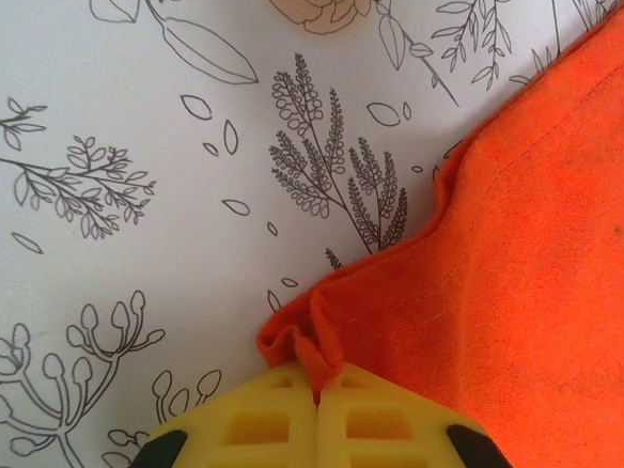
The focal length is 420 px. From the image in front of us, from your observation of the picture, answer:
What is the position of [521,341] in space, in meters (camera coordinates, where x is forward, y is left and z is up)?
(0.114, -0.057, -0.029)

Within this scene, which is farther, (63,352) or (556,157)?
(556,157)

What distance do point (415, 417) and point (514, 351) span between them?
0.196 ft

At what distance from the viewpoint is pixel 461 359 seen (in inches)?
4.14

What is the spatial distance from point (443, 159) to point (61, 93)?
0.084 m

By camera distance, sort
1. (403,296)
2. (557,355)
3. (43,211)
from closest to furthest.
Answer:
(43,211) < (403,296) < (557,355)

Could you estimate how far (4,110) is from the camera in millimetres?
72

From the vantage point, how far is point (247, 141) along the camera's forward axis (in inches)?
3.41

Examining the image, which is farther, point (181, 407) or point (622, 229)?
point (622, 229)

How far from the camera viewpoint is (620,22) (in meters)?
0.115

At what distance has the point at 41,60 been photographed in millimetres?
73

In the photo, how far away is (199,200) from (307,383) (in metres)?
0.042

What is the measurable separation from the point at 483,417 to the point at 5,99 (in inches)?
5.10

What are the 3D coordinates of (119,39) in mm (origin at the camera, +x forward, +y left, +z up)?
(77, 36, 37)

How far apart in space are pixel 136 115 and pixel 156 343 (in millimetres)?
45

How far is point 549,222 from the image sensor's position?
0.113 m

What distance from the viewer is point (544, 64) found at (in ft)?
0.367

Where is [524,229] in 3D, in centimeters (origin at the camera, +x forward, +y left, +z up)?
(11.0, -5.6, 0.1)

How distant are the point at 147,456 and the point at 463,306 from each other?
0.077 metres

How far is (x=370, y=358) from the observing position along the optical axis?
97 mm

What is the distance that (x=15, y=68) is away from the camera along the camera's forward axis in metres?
0.072

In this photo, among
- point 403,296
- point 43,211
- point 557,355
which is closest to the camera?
point 43,211

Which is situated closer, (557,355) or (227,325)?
(227,325)
